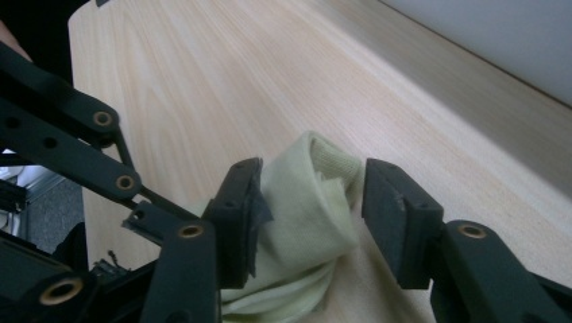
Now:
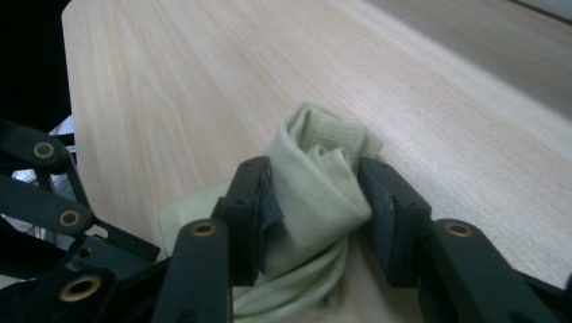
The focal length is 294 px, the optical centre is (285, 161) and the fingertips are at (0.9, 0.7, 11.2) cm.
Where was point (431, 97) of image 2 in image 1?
[411, 133]
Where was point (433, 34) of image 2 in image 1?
[415, 78]
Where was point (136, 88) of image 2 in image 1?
[143, 100]
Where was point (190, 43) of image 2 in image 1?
[197, 63]
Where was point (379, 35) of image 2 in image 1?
[370, 74]
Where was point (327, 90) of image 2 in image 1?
[322, 119]
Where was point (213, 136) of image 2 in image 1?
[217, 152]
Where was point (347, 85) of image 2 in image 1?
[340, 116]
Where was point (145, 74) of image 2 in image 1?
[152, 88]
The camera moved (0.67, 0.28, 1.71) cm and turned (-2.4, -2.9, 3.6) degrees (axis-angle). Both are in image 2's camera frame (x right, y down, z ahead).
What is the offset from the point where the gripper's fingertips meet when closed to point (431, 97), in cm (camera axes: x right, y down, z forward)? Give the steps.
Same point in image 1: (411, 133)
Lens distortion: small
Corrected for the turn = (411, 133) rotated by (2.4, 2.9, -3.6) degrees = (427, 111)
Parallax in y = 111 - 97 = 14 px
Pixels from centre = 111 - 161 = -50 px
Depth = (focal length * move down - pixels from centre * move ahead) / parallax = (294 * 0.28 - (-50) * 1.71) / 14 = (82.32 - (-85.5)) / 14 = 167.82 / 14 = 12.0 cm
Right of the camera = (x - centre x) * depth / focal length = (431 - 285) * 12.0 / 294 = 6.0 cm
Down from the camera = (y - centre y) * depth / focal length = (97 - 161) * 12.0 / 294 = -2.6 cm
From the fingertips = (right, down, depth) - fingertips = (6.0, -2.6, 12.0) - (0.9, 0.7, 11.2) = (5.1, -3.3, 0.8) cm
If I closed now, would that point be between the fingertips? no
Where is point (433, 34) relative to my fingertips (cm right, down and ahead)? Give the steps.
Same point in image 1: (415, 78)
Lens distortion: small
Corrected for the turn = (415, 78) rotated by (2.4, 2.9, -3.6) degrees = (429, 54)
Parallax in y = 54 - 34 = 20 px
Pixels from centre = 54 - 161 = -107 px
Depth = (focal length * move down - pixels from centre * move ahead) / parallax = (294 * 0.28 - (-107) * 1.71) / 20 = (82.32 - (-182.97)) / 20 = 265.29 / 20 = 13.3 cm
Right of the camera = (x - centre x) * depth / focal length = (433 - 285) * 13.3 / 294 = 6.7 cm
Down from the camera = (y - centre y) * depth / focal length = (34 - 161) * 13.3 / 294 = -5.7 cm
From the fingertips = (right, down, depth) - fingertips = (6.7, -5.7, 13.3) - (0.9, 0.7, 11.2) = (5.8, -6.4, 2.1) cm
If I closed now, would that point be between the fingertips? no
